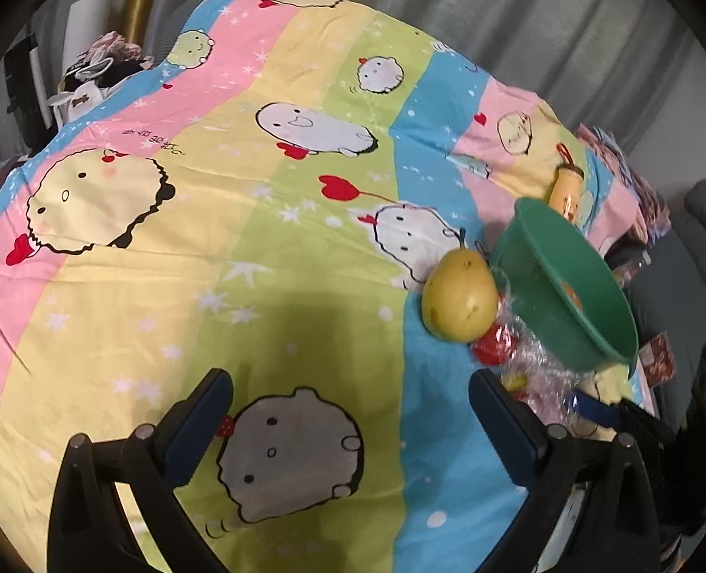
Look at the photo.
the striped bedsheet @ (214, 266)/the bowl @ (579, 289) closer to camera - the striped bedsheet
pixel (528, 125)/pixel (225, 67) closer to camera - pixel (225, 67)
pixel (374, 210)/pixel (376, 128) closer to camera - pixel (374, 210)
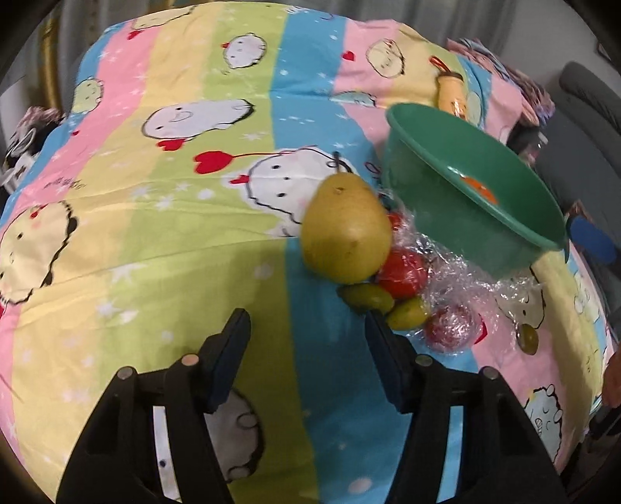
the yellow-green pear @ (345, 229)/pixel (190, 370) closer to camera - pixel (190, 370)
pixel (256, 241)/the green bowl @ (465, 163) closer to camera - pixel (256, 241)
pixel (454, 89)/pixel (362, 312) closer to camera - pixel (362, 312)
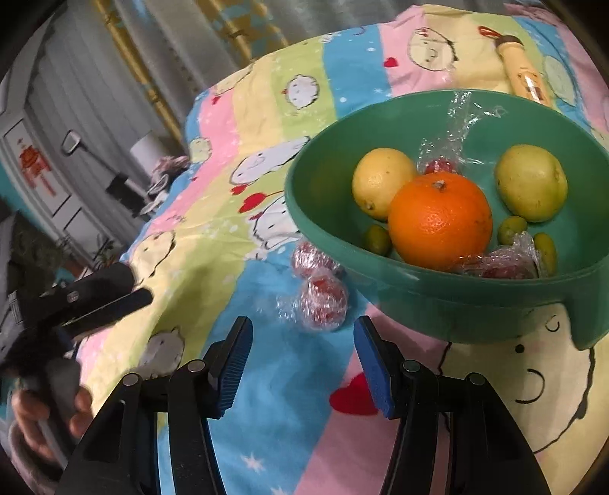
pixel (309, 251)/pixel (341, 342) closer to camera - pixel (341, 342)
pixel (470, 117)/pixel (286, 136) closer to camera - pixel (470, 117)
